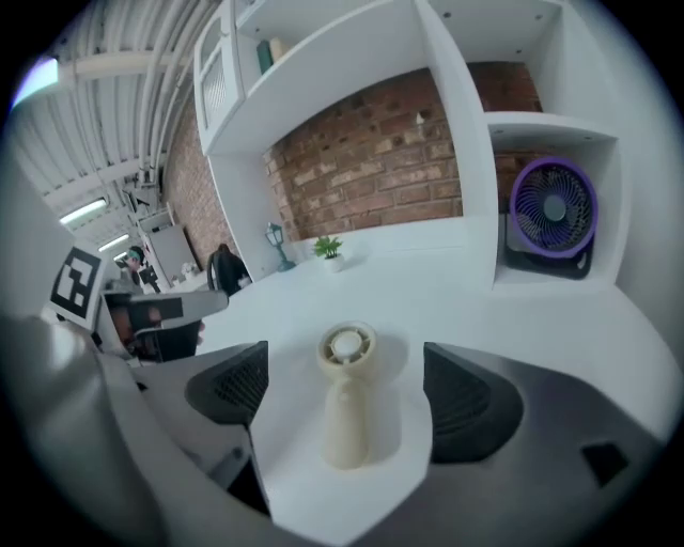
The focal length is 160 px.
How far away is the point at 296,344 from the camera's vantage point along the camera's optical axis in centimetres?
24.8

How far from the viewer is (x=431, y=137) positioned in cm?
38.2

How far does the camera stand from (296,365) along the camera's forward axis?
206 millimetres

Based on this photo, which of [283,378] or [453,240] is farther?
[453,240]

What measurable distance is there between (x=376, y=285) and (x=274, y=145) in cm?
80.7

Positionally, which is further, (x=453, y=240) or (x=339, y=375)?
(x=453, y=240)

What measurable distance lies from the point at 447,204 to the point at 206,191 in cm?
180.9

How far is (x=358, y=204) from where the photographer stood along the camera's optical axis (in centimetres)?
60.2

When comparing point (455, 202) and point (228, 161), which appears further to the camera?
point (228, 161)

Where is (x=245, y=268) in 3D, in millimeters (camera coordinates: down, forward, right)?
(0, 992, -642)

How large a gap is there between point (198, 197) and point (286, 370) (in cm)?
202.5

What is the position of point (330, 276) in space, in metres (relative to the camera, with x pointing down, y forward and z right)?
(0.022, 0.472, -0.031)

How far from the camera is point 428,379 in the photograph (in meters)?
0.072

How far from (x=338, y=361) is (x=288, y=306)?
249 millimetres

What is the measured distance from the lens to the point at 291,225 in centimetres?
81.8

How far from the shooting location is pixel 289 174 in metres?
0.681

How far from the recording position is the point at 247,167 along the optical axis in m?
0.565

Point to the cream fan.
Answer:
[346, 411]
